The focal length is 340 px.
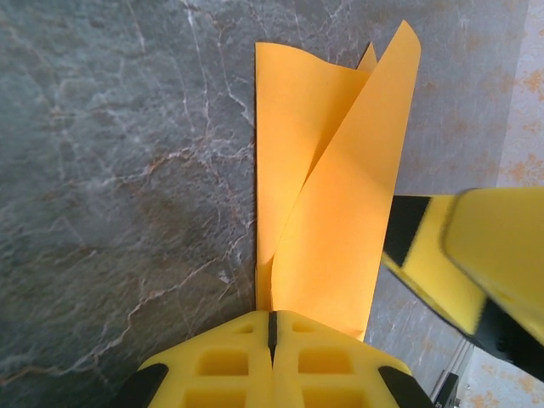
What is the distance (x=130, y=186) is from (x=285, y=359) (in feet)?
0.15

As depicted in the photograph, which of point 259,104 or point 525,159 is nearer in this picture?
point 259,104

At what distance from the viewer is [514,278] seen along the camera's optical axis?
2.44 inches

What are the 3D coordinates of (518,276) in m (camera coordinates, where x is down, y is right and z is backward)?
(0.013, 0.046, -0.062)

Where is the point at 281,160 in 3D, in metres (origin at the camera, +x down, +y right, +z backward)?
(-0.012, 0.004, -0.091)

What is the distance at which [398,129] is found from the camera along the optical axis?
135 millimetres

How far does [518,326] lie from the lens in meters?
0.13

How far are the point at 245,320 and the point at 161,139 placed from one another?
1.90 inches

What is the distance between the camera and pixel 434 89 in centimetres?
19.4

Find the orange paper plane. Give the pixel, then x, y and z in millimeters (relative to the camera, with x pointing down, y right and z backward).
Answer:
(331, 195), at (-3, 21, -108)

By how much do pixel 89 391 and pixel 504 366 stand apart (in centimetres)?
71.8

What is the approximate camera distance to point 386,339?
19.5cm

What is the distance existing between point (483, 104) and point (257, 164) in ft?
1.06

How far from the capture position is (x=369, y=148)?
118 mm

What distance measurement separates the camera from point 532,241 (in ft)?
0.20

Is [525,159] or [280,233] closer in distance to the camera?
[280,233]

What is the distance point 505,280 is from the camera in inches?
2.47

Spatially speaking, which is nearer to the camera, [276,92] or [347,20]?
[276,92]
